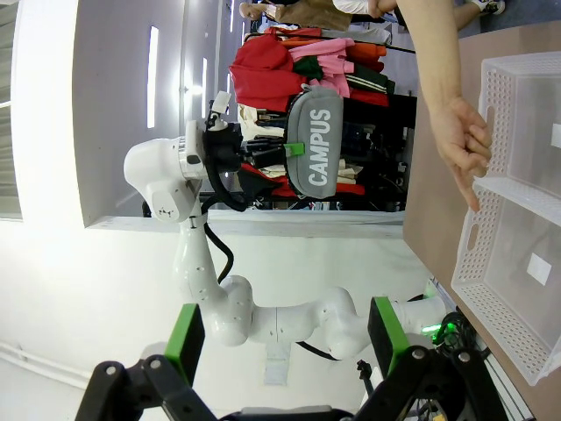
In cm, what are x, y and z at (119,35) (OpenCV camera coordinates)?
(-131.0, -145.9, 203.7)

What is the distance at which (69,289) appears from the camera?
2.09 meters

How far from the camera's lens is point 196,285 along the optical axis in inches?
25.99

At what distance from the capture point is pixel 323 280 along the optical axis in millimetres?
2021

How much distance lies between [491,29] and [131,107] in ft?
9.20

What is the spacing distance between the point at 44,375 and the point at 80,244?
219.5 centimetres

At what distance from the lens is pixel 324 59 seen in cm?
157.3

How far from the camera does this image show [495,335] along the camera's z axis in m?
0.40

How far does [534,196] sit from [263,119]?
1620mm

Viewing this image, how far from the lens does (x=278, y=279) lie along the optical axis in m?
2.01

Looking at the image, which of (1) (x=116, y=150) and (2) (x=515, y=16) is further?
(1) (x=116, y=150)

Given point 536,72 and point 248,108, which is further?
point 248,108

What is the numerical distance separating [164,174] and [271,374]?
6.933 feet

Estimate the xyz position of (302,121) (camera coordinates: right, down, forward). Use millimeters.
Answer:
(37, -169, 549)

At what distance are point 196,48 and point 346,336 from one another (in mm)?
4486

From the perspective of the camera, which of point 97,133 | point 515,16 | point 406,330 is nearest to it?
point 406,330

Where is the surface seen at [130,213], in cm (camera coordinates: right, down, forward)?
(-135.0, -2.6, 261.2)

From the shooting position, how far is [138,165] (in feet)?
1.81

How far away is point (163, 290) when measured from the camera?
204.0 centimetres

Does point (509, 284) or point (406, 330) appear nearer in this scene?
point (509, 284)

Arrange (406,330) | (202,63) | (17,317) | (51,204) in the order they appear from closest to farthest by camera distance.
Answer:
(406,330) < (51,204) < (17,317) < (202,63)

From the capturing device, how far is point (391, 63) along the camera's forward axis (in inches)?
112.34

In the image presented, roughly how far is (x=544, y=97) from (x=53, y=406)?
402.6cm
